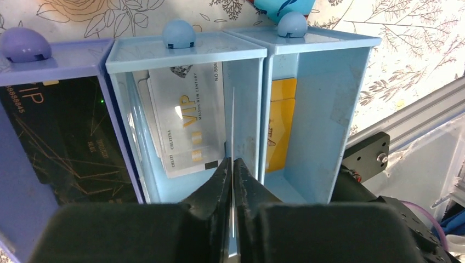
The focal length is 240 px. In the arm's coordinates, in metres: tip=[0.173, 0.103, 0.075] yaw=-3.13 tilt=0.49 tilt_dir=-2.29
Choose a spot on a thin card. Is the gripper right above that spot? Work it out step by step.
Thin card: pixel (233, 120)
Going straight down, the gripper lands at: (208, 121)
Offset right in the picture ≈ 0.015 m
Offset up in the picture ≈ 0.007 m
Picture right, in the arm's axes = (cos(yaw), sin(yaw)) = (cos(-3.13), sin(-3.13)) = (-1.000, -0.012)
Picture up, in the arm's axes = (-sin(yaw), cos(yaw)) = (0.012, -1.000)
Move = offset right × picture right + offset up × picture up = 0.015 × (-1.000, -0.012) + 0.007 × (0.012, -1.000) = (-0.015, -0.007) m
Goal = tip + move = (0.173, 0.103) + (-0.015, -0.007) = (0.158, 0.096) m
Distance to move = √((-0.015)² + (-0.007)²) = 0.017 m
Lined up (within 0.02 m)? 0.017 < 0.02, so yes
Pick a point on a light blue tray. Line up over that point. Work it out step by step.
Light blue tray: pixel (323, 41)
Going straight down, the gripper lands at: (208, 121)
Offset right in the picture ≈ 0.053 m
Offset up in the picture ≈ 0.069 m
Picture right, in the arm's axes = (cos(yaw), sin(yaw)) = (cos(-3.13), sin(-3.13)) = (-1.000, -0.012)
Picture up, in the arm's axes = (-sin(yaw), cos(yaw)) = (0.012, -1.000)
Move = offset right × picture right + offset up × picture up = 0.053 × (-1.000, -0.012) + 0.069 × (0.012, -1.000) = (-0.052, -0.070) m
Goal = tip + move = (0.173, 0.103) + (-0.052, -0.070) = (0.121, 0.033) m
Distance to move = √((-0.052)² + (-0.070)²) = 0.087 m
Lined up before moving (within 0.02 m)? 0.087 ≥ 0.02, so no
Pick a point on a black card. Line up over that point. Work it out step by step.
Black card: pixel (60, 142)
Going straight down, the gripper lands at: (208, 121)
Offset right in the picture ≈ -0.105 m
Offset up in the picture ≈ 0.008 m (measured in the arm's xy plane; from this camera angle, the point appears below the landing spot)
Picture right, in the arm's axes = (cos(yaw), sin(yaw)) = (cos(-3.13), sin(-3.13)) = (-1.000, -0.012)
Picture up, in the arm's axes = (-sin(yaw), cos(yaw)) = (0.012, -1.000)
Move = offset right × picture right + offset up × picture up = -0.105 × (-1.000, -0.012) + 0.008 × (0.012, -1.000) = (0.105, -0.007) m
Goal = tip + move = (0.173, 0.103) + (0.105, -0.007) = (0.278, 0.096) m
Distance to move = √(0.105² + (-0.007)²) = 0.105 m
Lined up before moving (within 0.02 m)? 0.105 ≥ 0.02, so no
